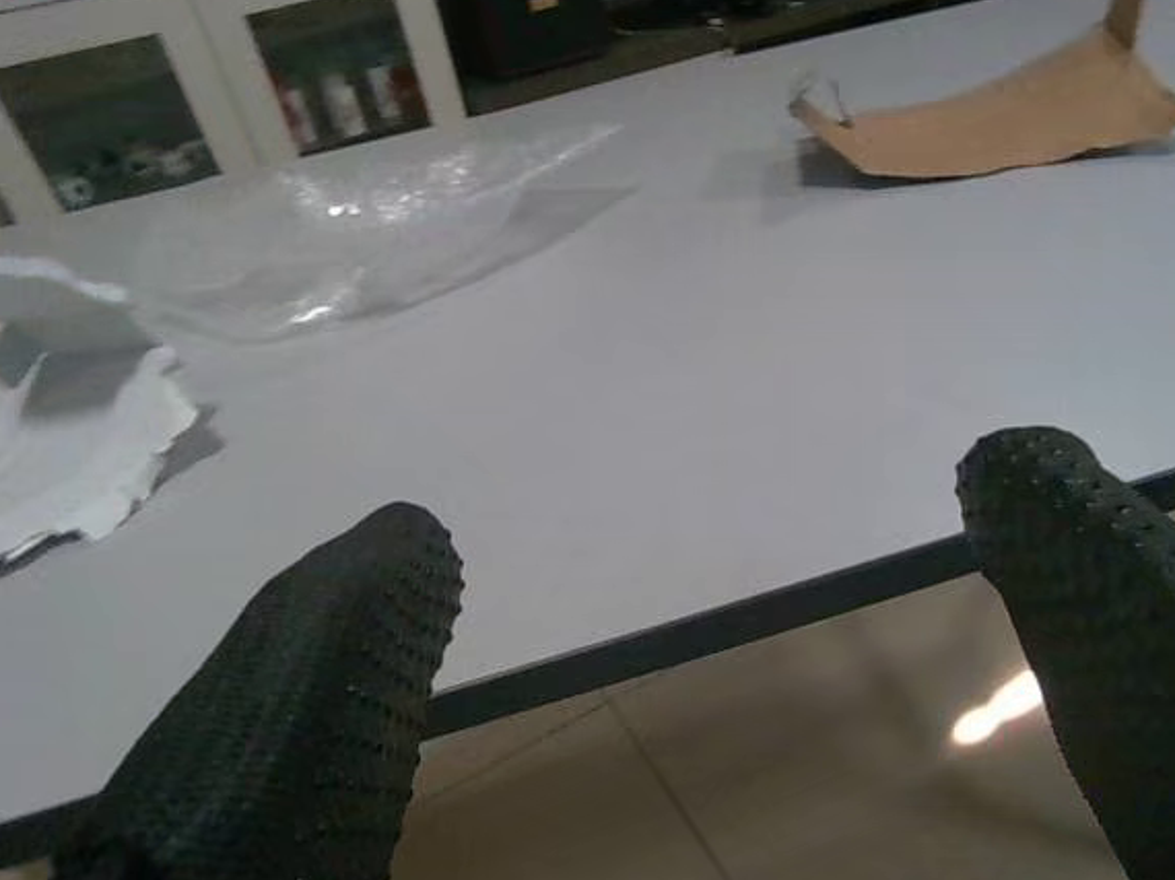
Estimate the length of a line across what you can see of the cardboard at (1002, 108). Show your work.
Physical size: about 16.1 cm
Edge pixels: (852, 164), (1138, 59)
Apparent size = sqrt((1138 - 852)^2 + (164 - 59)^2) = 305 px
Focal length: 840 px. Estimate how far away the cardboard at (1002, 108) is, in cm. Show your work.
Depth = focal length * physical size / apparent size = 840 * 16.1 / 305 = 44.3 cm
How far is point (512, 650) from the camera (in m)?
0.222
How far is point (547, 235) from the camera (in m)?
0.443
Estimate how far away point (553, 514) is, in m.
0.259
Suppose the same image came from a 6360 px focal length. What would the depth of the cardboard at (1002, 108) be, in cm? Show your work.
Depth = focal length * physical size / apparent size = 6360 * 16.1 / 305 = 335.7 cm
